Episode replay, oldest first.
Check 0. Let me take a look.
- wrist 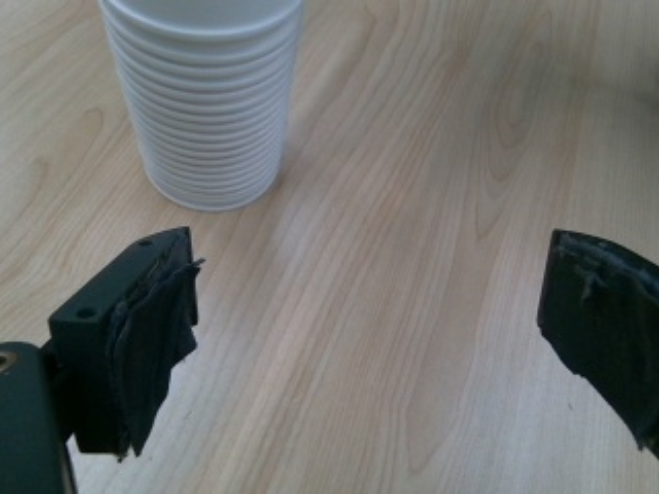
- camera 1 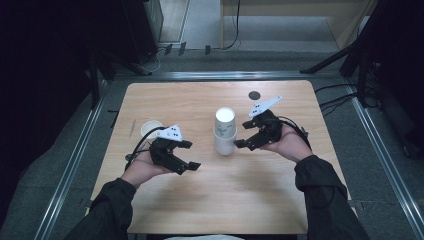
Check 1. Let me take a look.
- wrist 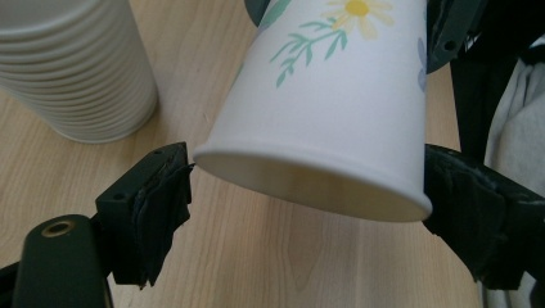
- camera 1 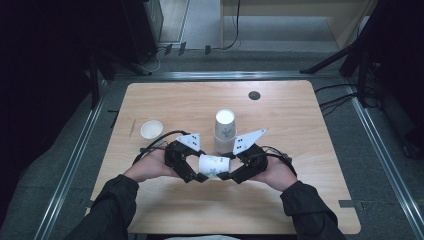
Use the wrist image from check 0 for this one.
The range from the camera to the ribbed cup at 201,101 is 163 millimetres.
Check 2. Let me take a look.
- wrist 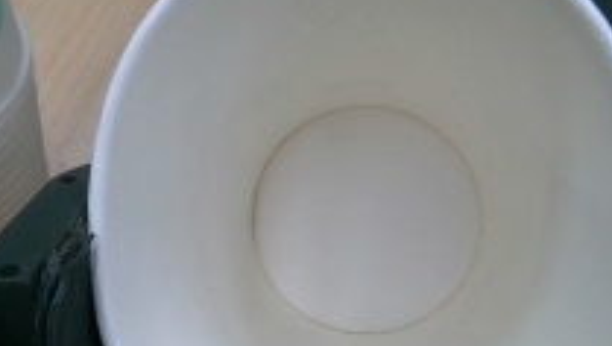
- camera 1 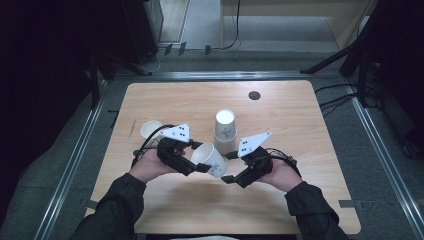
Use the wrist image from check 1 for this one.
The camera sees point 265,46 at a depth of 66 millimetres.
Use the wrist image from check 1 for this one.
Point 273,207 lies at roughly 185 millimetres from the camera.
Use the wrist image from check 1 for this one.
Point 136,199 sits 65 millimetres from the camera.
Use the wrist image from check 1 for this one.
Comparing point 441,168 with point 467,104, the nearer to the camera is point 441,168.
